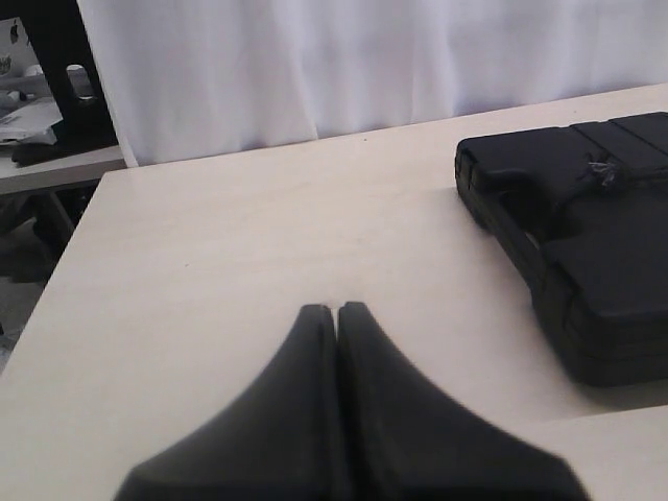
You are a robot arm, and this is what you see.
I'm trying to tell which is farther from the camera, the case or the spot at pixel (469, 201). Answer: The spot at pixel (469, 201).
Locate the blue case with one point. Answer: Not in this picture.
